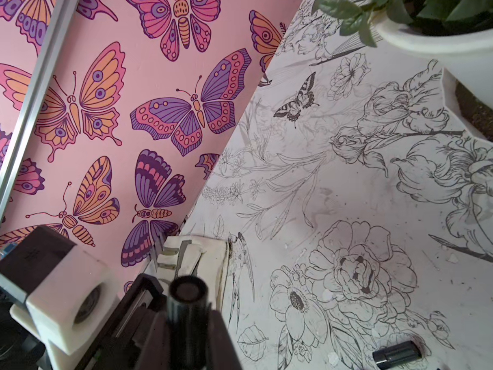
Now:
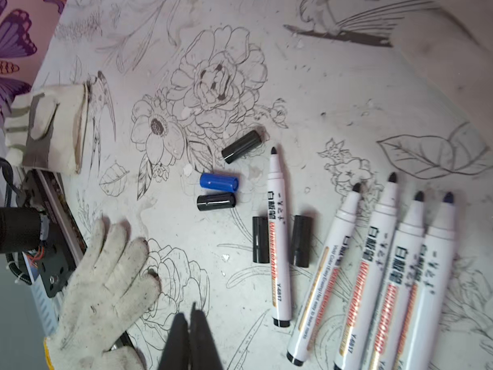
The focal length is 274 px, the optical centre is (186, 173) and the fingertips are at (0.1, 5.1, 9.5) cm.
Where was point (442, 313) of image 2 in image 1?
out of view
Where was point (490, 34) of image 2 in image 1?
out of view
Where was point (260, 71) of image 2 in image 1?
[408, 275]
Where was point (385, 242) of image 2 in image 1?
out of view
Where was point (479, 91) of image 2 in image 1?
out of view
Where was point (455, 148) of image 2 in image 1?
out of view
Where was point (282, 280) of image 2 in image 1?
out of view
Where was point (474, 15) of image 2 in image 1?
out of view
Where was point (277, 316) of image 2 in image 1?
out of view
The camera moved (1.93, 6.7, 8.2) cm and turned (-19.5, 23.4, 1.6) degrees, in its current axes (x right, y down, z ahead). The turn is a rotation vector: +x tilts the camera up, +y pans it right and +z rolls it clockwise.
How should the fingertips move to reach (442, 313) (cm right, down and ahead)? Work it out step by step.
Same point in image 1: out of view, so can't triangulate
Estimated depth ~ 16.2 cm
Right of the camera ~ 15.2 cm
Down from the camera ~ 7.8 cm
Offset = (right, down, depth) - fingertips = (15.2, 7.8, 16.2) - (0.1, 5.1, 9.5) = (15.1, 2.7, 6.7) cm
Is that point where the fingertips would close? no
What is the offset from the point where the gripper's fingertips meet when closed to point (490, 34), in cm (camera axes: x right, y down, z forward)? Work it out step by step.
Same point in image 1: out of view, so can't triangulate
Estimated depth ~ 15.2 cm
Right of the camera ~ 16.9 cm
Down from the camera ~ -7.2 cm
Offset = (right, down, depth) - fingertips = (16.9, -7.2, 15.2) - (0.1, 5.1, 9.5) = (16.8, -12.3, 5.7) cm
Is that point where the fingertips would close? no
